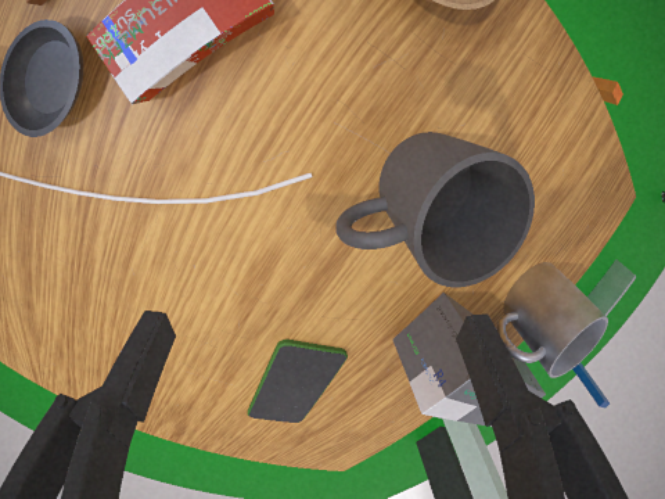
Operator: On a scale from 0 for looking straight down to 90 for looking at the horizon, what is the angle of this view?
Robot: approx. 32°
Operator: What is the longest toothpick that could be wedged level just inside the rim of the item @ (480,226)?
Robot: approx. 8 cm
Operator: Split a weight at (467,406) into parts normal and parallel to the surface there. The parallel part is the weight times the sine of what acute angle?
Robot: approx. 0°
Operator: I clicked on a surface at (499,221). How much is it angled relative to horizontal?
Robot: approx. 87°
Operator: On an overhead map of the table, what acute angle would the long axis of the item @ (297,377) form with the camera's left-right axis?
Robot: approx. 67°
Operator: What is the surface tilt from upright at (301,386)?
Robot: approx. 90°
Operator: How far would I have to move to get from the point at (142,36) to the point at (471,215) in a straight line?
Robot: approx. 25 cm
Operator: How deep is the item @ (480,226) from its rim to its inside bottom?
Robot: approx. 7 cm
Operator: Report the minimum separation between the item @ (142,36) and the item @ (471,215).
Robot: approx. 12 cm
